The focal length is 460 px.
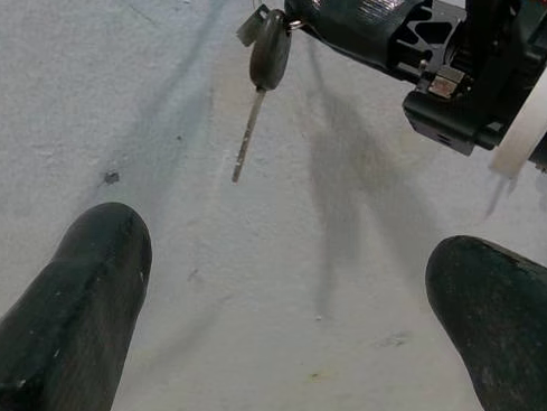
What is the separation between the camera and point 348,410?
1.296 feet

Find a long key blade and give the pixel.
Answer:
(245, 143)

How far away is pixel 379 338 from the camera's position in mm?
366

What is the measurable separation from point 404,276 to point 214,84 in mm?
202

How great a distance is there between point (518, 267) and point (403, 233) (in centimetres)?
24.7

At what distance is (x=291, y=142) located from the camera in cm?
26.9

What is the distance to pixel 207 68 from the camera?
23.5 centimetres

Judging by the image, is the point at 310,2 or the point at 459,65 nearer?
the point at 459,65

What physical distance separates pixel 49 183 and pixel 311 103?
14.8 cm

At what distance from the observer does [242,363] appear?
1.090 feet

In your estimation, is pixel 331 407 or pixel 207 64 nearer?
pixel 207 64

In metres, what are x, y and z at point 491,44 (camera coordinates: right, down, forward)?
(0.072, -0.053, 0.153)

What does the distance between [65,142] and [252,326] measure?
174 millimetres

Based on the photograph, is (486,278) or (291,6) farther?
(291,6)

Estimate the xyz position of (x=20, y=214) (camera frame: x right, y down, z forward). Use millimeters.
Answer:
(-133, 5, 237)

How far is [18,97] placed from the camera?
21.4 centimetres

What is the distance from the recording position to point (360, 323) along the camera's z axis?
0.351 meters

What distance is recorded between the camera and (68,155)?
232 mm
